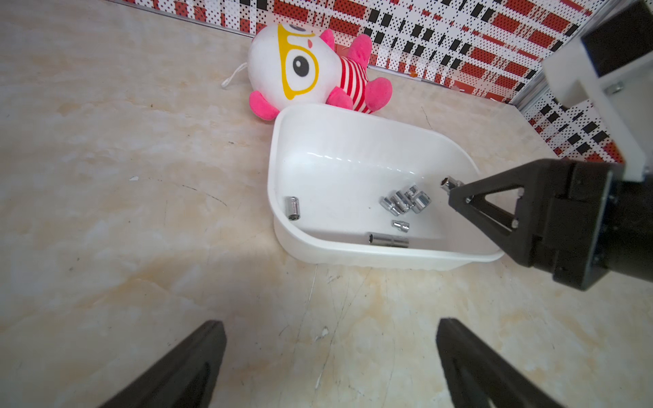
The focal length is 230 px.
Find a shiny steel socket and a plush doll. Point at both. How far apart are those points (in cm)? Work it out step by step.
Shiny steel socket: at (393, 240), depth ≈ 26.0 cm
Plush doll: at (298, 71), depth ≈ 27.4 cm
Difference across the image ≈ 21.7 cm
Depth difference = 27.4 − 26.0 = 1.4 cm
Total distance = √(difference across the image² + depth difference²) = √(21.7² + 1.4²) = 21.7 cm
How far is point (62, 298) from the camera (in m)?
0.160
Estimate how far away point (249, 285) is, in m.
0.200
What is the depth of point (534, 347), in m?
0.250
